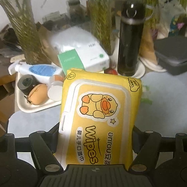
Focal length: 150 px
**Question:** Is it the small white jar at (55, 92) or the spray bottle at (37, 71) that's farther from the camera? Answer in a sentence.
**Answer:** Given the small white jar at (55, 92) and the spray bottle at (37, 71), the farther one from the lens is the spray bottle.

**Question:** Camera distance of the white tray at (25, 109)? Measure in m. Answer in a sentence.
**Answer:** The distance from the camera to the white tray at (25, 109) comes out to 0.401 m.

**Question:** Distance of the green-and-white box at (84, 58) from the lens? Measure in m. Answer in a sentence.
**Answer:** The z-distance from the camera to the green-and-white box at (84, 58) is 0.403 m.

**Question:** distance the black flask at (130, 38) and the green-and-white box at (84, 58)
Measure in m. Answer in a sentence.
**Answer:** Between the black flask at (130, 38) and the green-and-white box at (84, 58), the distance is 0.137 m.

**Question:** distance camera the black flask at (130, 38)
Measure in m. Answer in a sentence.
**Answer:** Measured from the camera, the black flask at (130, 38) is 0.363 m away.

